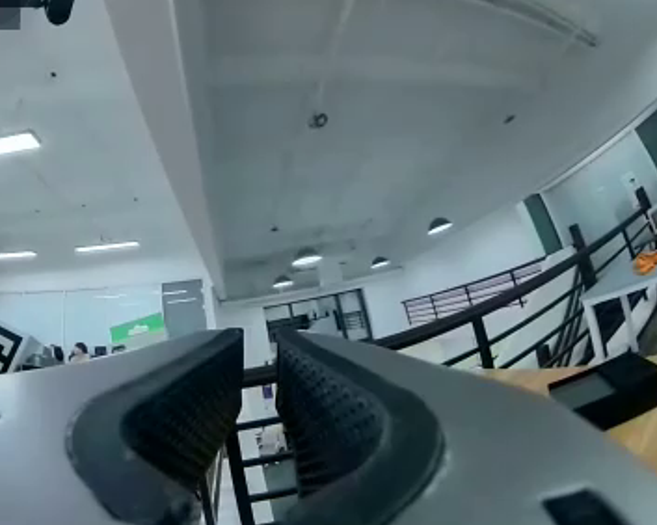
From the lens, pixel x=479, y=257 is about 7.0 metres away.
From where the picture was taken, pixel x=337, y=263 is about 8.1 metres away.
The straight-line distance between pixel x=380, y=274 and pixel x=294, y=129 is 6.6 metres.
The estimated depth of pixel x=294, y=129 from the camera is 3.4 metres.
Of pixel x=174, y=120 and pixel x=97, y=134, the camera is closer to pixel x=174, y=120.
